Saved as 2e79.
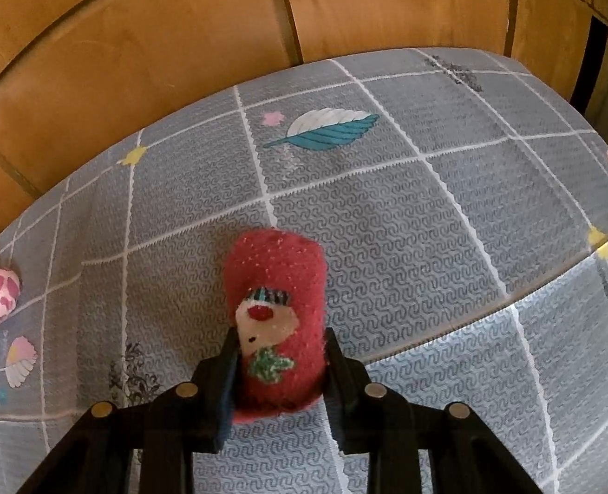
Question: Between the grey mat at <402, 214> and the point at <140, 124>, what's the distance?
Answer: 0.295 m

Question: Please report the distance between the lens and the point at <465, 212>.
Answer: 0.146 m

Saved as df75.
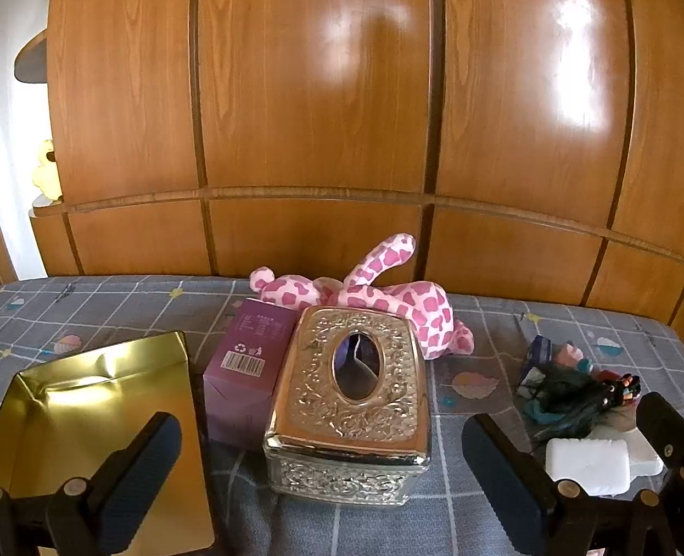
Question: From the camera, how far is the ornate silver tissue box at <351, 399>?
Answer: 0.231 m

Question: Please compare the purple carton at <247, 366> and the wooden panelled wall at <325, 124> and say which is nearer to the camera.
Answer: the purple carton

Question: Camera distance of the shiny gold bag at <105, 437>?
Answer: 0.277 m

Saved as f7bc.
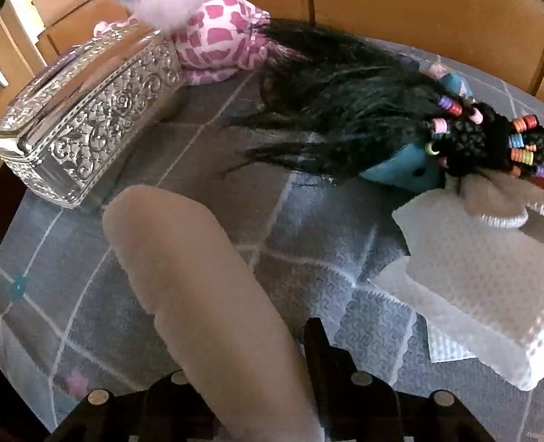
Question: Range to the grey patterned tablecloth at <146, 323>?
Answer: 0.145 m

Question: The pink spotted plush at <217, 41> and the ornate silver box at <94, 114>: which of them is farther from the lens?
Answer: the pink spotted plush

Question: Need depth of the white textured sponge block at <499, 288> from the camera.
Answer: 0.069 m

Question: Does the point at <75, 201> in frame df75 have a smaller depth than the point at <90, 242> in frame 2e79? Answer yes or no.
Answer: no

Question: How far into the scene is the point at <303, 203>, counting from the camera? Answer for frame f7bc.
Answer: 0.179 m

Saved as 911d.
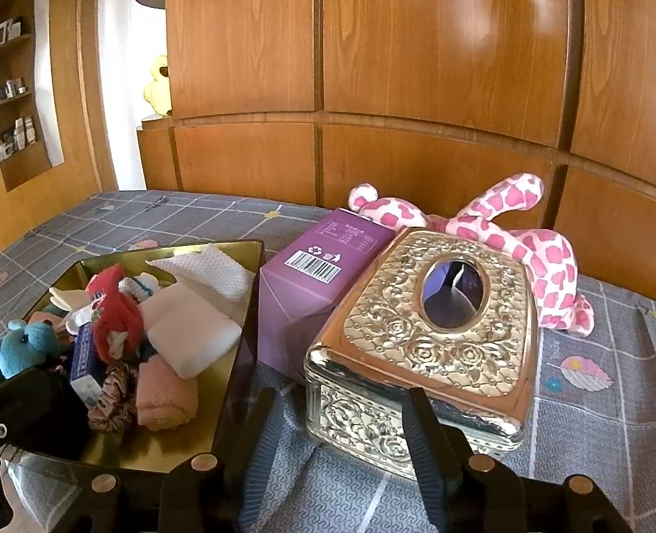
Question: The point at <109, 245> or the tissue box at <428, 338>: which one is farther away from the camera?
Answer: the point at <109, 245>

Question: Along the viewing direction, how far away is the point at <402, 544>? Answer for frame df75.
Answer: 0.212 m

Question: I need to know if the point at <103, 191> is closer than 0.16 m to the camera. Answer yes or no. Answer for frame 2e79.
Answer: no

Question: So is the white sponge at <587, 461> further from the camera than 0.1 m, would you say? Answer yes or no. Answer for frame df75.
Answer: yes

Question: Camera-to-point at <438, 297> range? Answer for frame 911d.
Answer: 0.197 m

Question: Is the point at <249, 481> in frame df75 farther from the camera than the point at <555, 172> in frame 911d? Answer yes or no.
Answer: no

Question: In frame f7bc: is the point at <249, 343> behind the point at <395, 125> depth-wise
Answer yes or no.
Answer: no

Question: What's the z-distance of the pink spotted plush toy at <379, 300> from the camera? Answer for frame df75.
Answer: 0.344 m

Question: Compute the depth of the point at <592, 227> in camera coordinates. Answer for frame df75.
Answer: 0.517 m

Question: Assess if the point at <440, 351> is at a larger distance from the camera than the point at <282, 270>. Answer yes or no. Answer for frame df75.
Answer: no

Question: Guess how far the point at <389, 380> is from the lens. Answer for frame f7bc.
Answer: 0.116 m

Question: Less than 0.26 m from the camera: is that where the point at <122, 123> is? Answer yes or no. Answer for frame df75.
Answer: no

